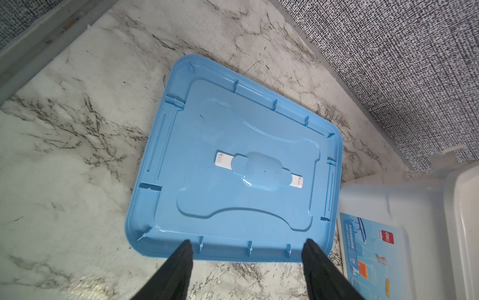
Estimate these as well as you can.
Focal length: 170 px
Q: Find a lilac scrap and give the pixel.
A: Not in frame.
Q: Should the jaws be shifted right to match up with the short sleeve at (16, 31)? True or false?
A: Not found.
